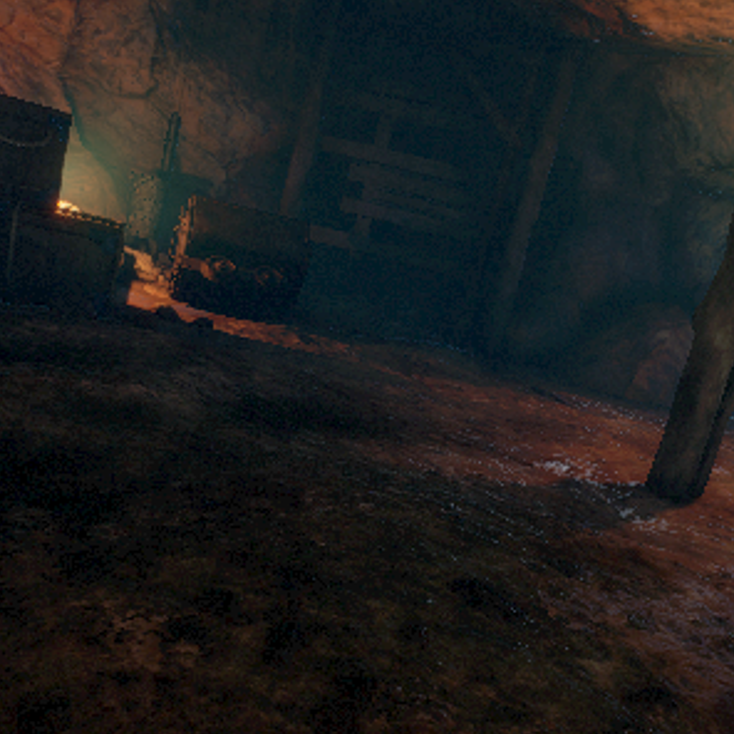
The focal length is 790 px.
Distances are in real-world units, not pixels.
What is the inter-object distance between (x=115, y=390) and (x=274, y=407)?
1200 mm

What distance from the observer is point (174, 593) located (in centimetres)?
256

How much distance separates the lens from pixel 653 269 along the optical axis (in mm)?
12637

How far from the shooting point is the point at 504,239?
37.6 ft

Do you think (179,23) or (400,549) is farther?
(179,23)

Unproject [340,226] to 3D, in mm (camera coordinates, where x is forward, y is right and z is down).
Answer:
(13985, -443, -2420)

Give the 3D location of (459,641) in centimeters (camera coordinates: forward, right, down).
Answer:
(271, 32, 95)

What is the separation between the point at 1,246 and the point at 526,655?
6462mm

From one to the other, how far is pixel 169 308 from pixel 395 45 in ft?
20.5

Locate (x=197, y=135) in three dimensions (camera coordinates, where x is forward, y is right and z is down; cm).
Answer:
(1239, -259, -352)

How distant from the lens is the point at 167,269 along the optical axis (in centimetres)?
1094

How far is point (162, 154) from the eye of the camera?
12558 millimetres

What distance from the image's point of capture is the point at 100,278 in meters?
7.66

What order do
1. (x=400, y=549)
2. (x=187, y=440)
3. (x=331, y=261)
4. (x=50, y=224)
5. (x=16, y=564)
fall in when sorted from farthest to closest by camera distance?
(x=331, y=261)
(x=50, y=224)
(x=187, y=440)
(x=400, y=549)
(x=16, y=564)

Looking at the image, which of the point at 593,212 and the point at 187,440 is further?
the point at 593,212

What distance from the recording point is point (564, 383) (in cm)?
1074

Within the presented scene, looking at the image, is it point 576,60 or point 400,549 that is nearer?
point 400,549

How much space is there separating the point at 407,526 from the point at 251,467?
112 cm

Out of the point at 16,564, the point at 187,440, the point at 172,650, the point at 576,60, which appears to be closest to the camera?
the point at 172,650

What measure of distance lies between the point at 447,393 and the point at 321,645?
5.64 meters

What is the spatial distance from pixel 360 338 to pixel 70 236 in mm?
3561

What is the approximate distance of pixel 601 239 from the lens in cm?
1256

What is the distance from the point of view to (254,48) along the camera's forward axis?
41.3 ft
